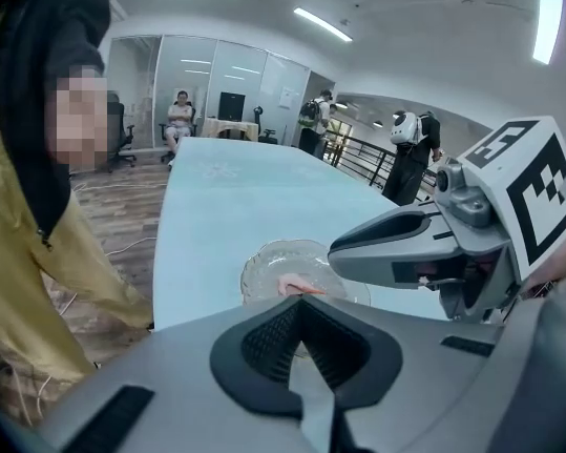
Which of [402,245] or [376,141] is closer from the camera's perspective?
[402,245]

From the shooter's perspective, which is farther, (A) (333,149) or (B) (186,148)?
(A) (333,149)

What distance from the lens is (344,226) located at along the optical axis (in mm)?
367

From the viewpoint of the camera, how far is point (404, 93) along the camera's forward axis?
2.113m

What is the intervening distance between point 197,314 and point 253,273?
8.2 centimetres

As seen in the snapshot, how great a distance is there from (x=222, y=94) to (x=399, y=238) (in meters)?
3.285

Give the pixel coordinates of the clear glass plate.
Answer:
[264,270]

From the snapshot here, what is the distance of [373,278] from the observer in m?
0.104

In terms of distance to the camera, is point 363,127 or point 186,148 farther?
point 363,127

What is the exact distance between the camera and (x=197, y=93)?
8.026ft

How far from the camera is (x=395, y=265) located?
0.281 feet

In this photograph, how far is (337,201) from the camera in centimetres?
47.6

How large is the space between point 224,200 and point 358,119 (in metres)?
5.233

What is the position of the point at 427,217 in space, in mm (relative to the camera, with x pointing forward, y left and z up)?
(93, -110, 6)

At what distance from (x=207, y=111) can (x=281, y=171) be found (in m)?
3.518

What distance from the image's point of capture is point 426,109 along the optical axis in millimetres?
1985

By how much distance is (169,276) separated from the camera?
0.178 metres

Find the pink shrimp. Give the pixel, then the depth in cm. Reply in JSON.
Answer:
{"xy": [296, 287], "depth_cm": 19.5}

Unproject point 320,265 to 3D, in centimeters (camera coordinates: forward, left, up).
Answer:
(22.7, -5.5, -5.8)
